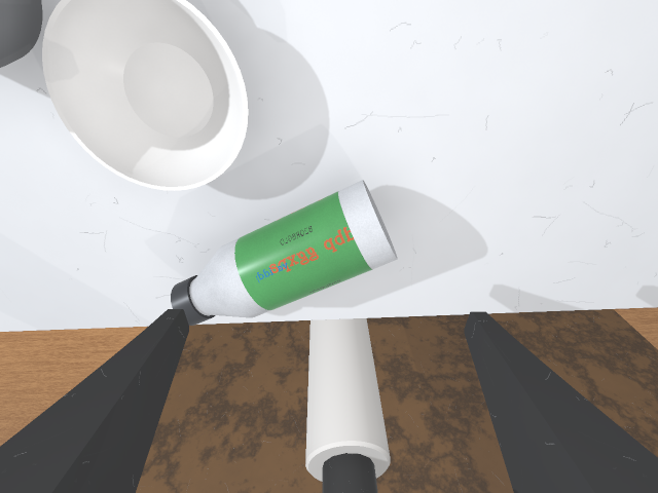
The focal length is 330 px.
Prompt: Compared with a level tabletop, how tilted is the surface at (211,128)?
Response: 37 deg

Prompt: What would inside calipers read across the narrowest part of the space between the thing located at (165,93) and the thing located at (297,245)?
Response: 37 millimeters

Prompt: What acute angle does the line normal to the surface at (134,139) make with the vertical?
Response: 41 deg

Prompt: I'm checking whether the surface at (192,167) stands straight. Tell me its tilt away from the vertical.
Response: 41 deg

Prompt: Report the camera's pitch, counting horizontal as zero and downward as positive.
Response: 58 deg

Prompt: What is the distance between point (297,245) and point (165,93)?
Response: 105 millimeters

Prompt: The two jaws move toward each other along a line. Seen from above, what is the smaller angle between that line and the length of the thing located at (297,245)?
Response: 27 deg

